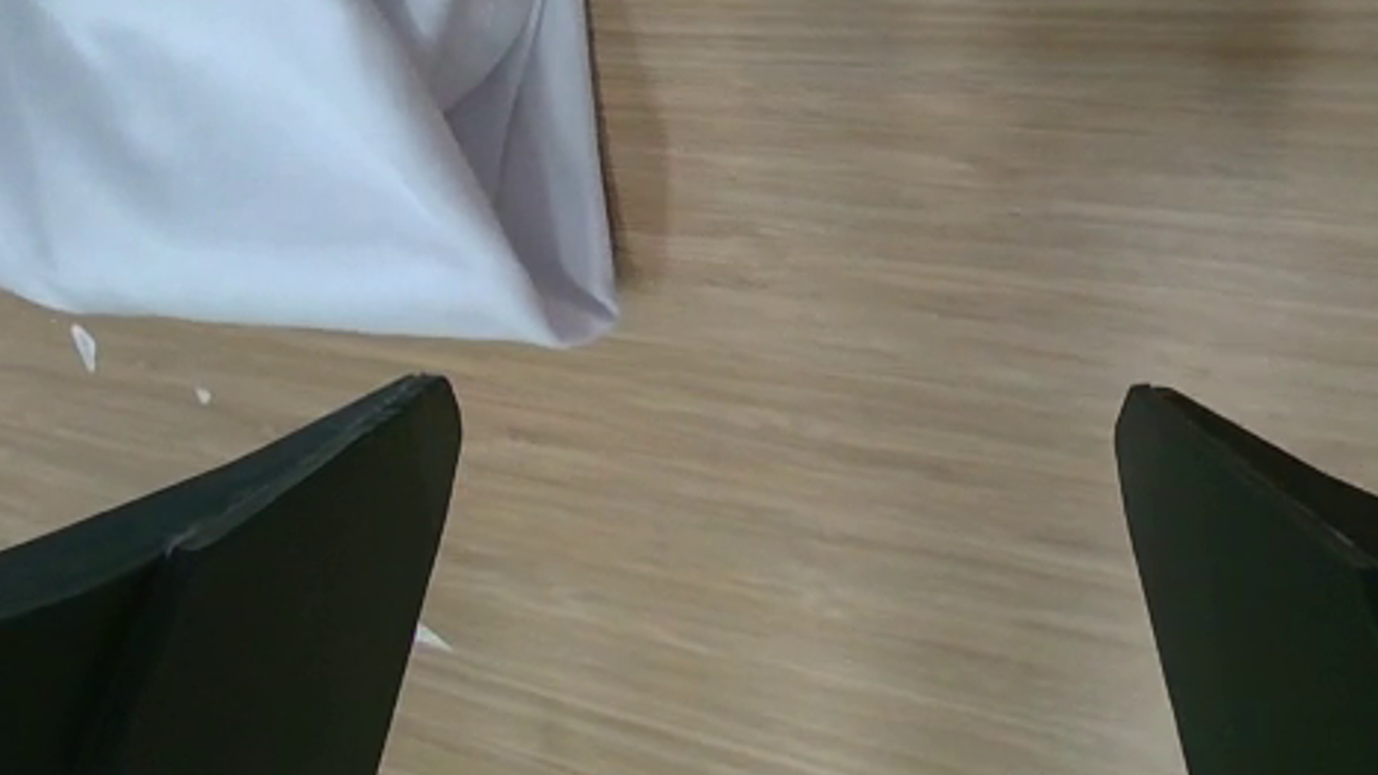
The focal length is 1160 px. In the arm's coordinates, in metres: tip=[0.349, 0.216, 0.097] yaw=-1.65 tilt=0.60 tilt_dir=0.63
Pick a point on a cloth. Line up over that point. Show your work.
Cloth: pixel (252, 69)
Spot straight below the gripper: (961, 203)
Offset right in the picture: about -0.124 m
Offset up in the picture: about 0.022 m
Picture right, in the arm's axes = (cos(yaw), sin(yaw)) = (cos(-1.65), sin(-1.65)) = (-0.079, -0.997)
Picture up, in the arm's axes = (-sin(yaw), cos(yaw)) = (0.997, -0.079)
Move = offset right * picture right + offset up * picture up = -0.124 * (-0.079, -0.997) + 0.022 * (0.997, -0.079) = (0.032, 0.122) m
Goal = tip + move = (0.349, 0.216) + (0.032, 0.122) = (0.381, 0.338) m
Distance to move = sqrt(0.032^2 + 0.122^2) = 0.126 m
Already lined up (within 0.02 m)? 0.126 >= 0.02, so no
